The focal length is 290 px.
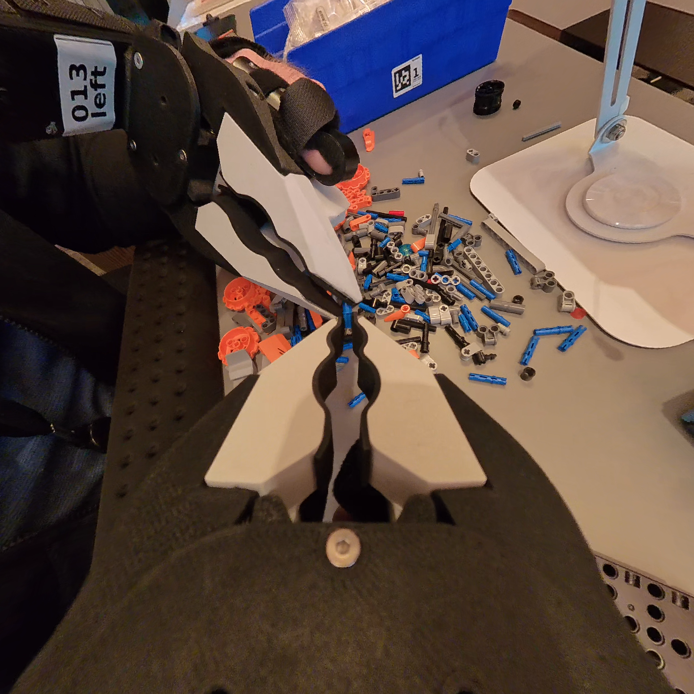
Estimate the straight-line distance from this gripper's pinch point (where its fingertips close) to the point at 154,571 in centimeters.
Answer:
12.2

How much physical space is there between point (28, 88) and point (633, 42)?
355mm

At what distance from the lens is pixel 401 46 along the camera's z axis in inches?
13.15

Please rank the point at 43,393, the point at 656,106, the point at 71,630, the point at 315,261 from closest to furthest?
the point at 71,630 → the point at 315,261 → the point at 43,393 → the point at 656,106

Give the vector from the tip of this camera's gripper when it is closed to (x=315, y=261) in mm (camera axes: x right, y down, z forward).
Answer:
(-15, -26, -14)

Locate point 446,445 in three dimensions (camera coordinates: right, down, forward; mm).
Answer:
(24, 24, 72)

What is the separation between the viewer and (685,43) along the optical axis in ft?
1.03

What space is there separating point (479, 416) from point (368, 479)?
0.04m

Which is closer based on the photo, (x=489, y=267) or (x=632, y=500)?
(x=632, y=500)

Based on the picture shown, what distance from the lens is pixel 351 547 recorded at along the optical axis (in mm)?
52

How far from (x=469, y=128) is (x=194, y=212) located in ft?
1.11

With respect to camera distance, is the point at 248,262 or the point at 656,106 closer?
the point at 248,262

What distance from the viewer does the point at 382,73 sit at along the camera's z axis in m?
0.35

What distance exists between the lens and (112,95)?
146 millimetres

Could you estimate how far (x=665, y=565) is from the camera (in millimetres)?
146

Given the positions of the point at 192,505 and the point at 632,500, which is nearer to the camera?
the point at 192,505

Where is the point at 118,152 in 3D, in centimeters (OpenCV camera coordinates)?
(-23.3, -19.8, 29.6)

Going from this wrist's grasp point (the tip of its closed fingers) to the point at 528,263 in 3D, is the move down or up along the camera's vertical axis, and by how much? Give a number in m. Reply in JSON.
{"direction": "up", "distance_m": 0.053}

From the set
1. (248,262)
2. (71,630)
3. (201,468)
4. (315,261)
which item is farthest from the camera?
(248,262)

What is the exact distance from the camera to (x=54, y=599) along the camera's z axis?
0.629ft

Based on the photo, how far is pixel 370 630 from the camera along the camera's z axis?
0.134 ft

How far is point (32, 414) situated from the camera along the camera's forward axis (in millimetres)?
215

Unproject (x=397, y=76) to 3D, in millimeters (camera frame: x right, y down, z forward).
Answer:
(63, -333, 359)

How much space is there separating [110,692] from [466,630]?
4.7cm

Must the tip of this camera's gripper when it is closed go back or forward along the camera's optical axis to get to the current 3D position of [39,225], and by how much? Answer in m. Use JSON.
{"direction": "forward", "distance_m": 0.157}

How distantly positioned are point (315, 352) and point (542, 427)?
0.17 m

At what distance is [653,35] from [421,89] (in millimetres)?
257
